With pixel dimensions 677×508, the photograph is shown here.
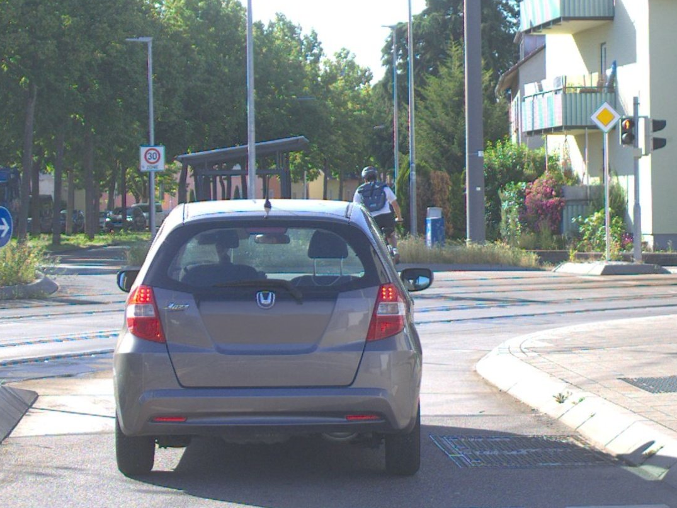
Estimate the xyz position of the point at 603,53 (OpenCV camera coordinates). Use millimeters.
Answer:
(7140, -5365, 58089)

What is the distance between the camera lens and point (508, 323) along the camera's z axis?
25424 millimetres

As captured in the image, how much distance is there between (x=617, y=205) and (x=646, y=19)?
4.68 m

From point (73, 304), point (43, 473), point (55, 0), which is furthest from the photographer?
point (55, 0)

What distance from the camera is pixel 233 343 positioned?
35.6 feet

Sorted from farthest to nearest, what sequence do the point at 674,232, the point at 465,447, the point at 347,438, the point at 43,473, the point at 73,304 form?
the point at 674,232, the point at 73,304, the point at 465,447, the point at 43,473, the point at 347,438

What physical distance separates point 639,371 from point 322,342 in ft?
21.9

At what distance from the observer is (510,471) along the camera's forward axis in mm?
12409

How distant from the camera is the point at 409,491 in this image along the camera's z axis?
452 inches

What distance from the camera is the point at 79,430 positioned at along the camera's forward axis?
14651 mm

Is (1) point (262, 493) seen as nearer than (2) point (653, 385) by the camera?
Yes

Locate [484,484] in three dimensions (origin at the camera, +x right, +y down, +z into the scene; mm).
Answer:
(788, 1237, 11670)

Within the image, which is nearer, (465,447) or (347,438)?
(347,438)

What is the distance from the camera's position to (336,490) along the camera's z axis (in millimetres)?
11661

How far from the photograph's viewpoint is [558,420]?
49.5 ft

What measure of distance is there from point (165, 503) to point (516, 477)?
2.07m

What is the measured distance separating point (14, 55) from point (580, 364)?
168 ft

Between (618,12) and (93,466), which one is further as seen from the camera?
(618,12)

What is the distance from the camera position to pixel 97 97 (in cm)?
7157

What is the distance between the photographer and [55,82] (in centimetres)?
6874

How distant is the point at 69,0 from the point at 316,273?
56762mm

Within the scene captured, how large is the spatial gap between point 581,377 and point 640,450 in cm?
390

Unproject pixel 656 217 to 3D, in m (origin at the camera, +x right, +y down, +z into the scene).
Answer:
(7.85, -0.89, 53.25)
